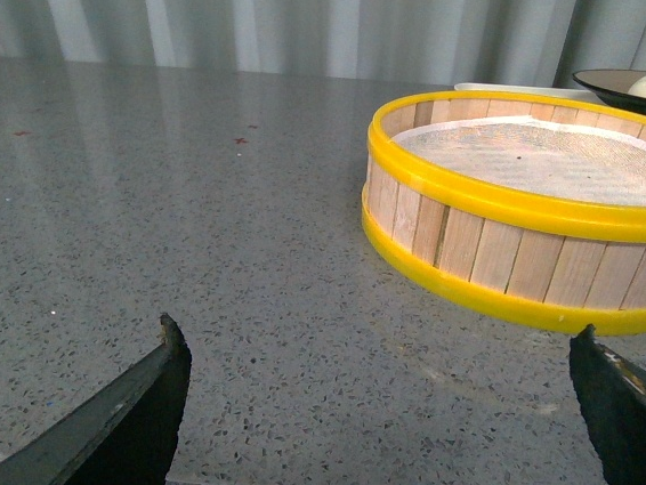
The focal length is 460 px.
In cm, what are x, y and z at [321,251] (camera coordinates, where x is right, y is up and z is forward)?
(-0.1, -0.6, 27.7)

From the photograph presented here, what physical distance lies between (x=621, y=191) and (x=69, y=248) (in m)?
0.357

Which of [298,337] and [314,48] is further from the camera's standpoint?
[314,48]

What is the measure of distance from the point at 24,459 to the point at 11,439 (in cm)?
12.6

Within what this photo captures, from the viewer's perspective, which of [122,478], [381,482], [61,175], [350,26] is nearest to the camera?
[122,478]

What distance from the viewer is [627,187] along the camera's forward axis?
1.011 ft

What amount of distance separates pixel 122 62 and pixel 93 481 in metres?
0.836

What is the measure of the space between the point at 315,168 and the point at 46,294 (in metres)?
0.231

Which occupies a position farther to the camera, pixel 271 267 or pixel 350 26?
pixel 350 26

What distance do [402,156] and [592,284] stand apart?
10.9cm

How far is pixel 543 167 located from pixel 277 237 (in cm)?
20.8

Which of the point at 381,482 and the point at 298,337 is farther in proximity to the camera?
the point at 298,337

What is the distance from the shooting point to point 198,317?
0.221 m

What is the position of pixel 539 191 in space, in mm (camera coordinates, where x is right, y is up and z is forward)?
(144, 34, 298)

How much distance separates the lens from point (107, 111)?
0.529 m

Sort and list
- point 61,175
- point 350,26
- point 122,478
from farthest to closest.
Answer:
point 350,26 → point 61,175 → point 122,478

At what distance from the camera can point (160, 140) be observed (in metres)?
0.444

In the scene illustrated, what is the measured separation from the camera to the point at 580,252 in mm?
197

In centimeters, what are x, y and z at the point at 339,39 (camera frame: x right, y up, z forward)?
(2.6, 31.6, 71.6)

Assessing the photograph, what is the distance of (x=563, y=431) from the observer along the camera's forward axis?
17.0 cm

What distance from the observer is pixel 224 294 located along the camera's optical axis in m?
0.238

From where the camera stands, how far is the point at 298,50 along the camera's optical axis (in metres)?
0.740

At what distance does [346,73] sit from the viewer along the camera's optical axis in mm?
739
